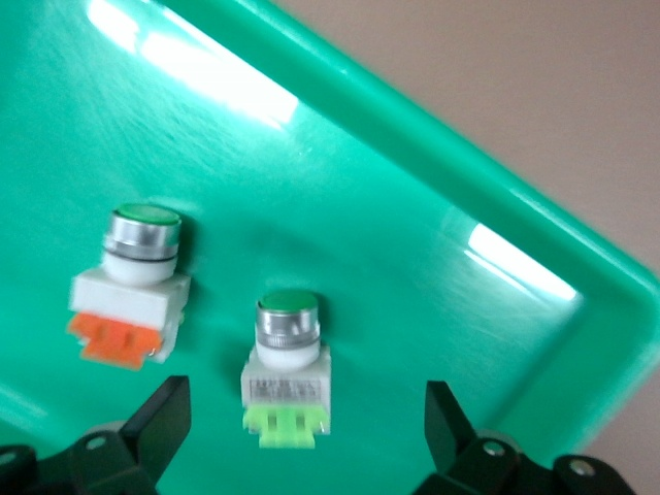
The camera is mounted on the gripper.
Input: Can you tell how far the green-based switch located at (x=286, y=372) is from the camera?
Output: approximately 16.7 centimetres
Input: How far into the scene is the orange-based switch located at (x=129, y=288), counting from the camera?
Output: approximately 15.6 centimetres
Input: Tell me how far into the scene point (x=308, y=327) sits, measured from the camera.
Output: approximately 16.7 centimetres
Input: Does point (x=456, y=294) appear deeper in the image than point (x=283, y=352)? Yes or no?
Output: yes
